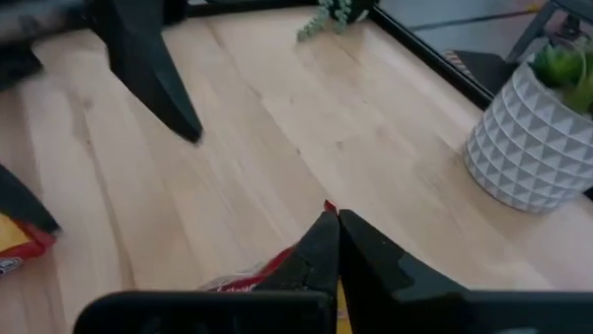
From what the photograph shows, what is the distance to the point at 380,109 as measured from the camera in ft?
1.430

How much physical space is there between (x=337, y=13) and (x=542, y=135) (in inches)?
14.15

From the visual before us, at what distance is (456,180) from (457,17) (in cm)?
295.0

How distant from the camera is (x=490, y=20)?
9.299ft

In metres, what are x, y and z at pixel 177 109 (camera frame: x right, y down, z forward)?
(-0.046, -0.023, 0.129)

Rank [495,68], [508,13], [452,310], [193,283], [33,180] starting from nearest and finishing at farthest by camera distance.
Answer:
[452,310]
[193,283]
[33,180]
[495,68]
[508,13]

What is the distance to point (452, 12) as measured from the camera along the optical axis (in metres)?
2.814

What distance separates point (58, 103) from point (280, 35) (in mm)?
313

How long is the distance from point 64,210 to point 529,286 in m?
0.422

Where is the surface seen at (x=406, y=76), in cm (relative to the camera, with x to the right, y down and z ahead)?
(16.9, -13.8, 49.8)

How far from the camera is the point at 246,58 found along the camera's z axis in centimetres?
46.0

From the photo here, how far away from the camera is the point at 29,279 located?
0.784 ft

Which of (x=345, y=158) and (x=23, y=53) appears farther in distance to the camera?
(x=345, y=158)

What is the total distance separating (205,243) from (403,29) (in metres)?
0.489

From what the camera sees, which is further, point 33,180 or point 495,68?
point 495,68

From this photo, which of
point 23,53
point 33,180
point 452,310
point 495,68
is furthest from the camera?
point 495,68

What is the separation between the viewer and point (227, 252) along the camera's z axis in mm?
277

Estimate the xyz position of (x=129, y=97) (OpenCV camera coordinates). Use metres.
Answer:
(-0.189, -0.078, 0.373)

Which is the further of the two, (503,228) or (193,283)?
(503,228)

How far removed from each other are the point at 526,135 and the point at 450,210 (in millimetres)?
102

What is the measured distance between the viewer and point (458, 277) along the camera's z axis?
0.296 m

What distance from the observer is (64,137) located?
0.324 meters

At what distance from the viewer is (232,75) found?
0.429 metres
